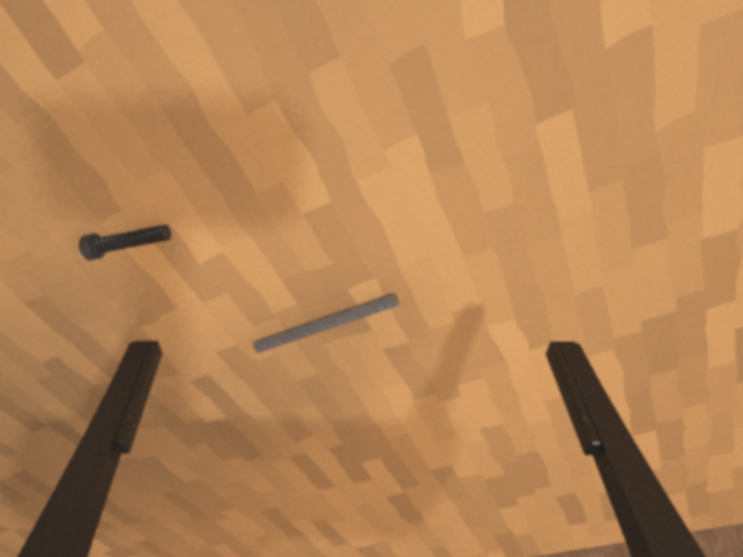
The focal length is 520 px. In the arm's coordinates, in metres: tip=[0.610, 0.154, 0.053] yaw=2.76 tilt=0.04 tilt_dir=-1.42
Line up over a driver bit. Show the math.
Driver bit: pixel (327, 323)
Going straight down, the gripper lands at: (353, 239)
Offset right in the image ≈ -0.010 m
Offset up in the image ≈ -0.037 m
Image right, in the arm's axes = (cos(yaw), sin(yaw)) = (cos(2.76), sin(2.76)) = (-0.928, 0.372)
Image up, in the arm's axes = (-sin(yaw), cos(yaw)) = (-0.372, -0.928)
Move = offset right × image right + offset up × image up = -0.010 × (-0.928, 0.372) + (-0.037) × (-0.372, -0.928) = (0.023, 0.031) m
New position = tip + move = (0.610, 0.154) + (0.023, 0.031) = (0.633, 0.185) m
Distance to move = √(0.023² + 0.031²) = 0.039 m
Lined up to begin with (within 0.02 m)? 0.039 ≥ 0.02, so no
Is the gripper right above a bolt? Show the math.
Bolt: pixel (121, 240)
Going straight down, the gripper lands at: (353, 239)
Offset right in the image ≈ -0.081 m
Offset up in the image ≈ 0.003 m
Image right, in the arm's axes = (cos(yaw), sin(yaw)) = (cos(2.76), sin(2.76)) = (-0.928, 0.372)
Image up, in the arm's axes = (-sin(yaw), cos(yaw)) = (-0.372, -0.928)
Move = offset right × image right + offset up × image up = -0.081 × (-0.928, 0.372) + 0.003 × (-0.372, -0.928) = (0.074, -0.033) m
New position = tip + move = (0.610, 0.154) + (0.074, -0.033) = (0.684, 0.121) m
Distance to move = √(0.074² + (-0.033)²) = 0.081 m
Lined up (within 0.02 m)? 0.081 ≥ 0.02, so no
